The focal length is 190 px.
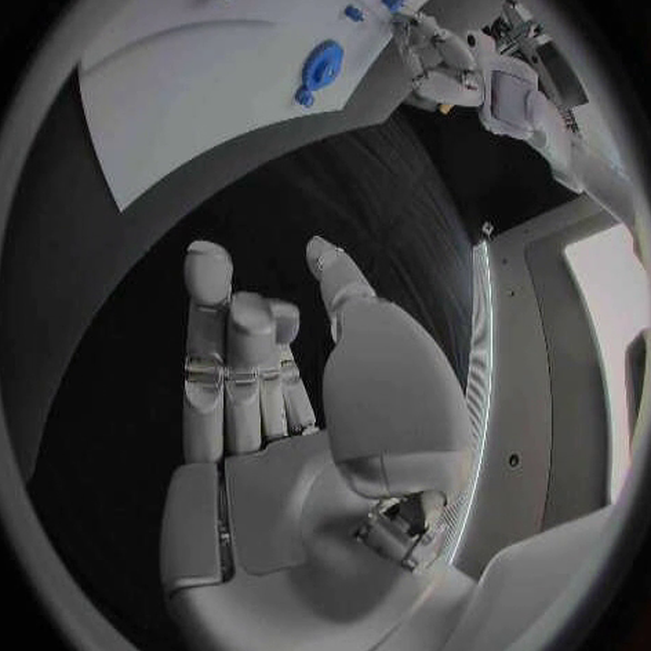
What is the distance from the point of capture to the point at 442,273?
4.488ft

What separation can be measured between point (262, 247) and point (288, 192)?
26.9cm

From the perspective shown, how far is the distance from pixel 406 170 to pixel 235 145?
5.643ft

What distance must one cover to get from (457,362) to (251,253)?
1.619m

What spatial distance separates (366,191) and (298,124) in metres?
0.922

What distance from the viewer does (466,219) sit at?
2.019m

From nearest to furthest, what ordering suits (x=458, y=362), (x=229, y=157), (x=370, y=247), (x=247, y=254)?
(x=229, y=157) < (x=247, y=254) < (x=370, y=247) < (x=458, y=362)

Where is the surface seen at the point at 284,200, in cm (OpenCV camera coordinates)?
(-17.3, -43.2, 72.0)

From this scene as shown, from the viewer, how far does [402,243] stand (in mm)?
1114

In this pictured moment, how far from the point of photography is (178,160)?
11.5 cm

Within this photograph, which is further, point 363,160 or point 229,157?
point 363,160

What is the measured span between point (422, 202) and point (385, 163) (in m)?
0.470

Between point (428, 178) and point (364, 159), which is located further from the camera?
point (428, 178)

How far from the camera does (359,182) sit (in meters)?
0.994

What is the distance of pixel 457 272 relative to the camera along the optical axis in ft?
5.134

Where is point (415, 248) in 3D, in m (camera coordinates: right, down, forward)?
(0.647, -0.436, 1.196)

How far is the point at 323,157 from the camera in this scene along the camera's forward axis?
0.876m

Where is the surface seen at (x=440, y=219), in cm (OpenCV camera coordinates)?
(116.0, -84.2, 154.5)

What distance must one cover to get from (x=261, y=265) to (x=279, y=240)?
118mm

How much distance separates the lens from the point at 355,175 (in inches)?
38.72

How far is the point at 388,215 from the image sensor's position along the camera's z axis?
42.68 inches

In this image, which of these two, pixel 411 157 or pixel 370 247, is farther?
pixel 411 157

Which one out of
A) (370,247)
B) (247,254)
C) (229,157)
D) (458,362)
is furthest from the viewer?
(458,362)
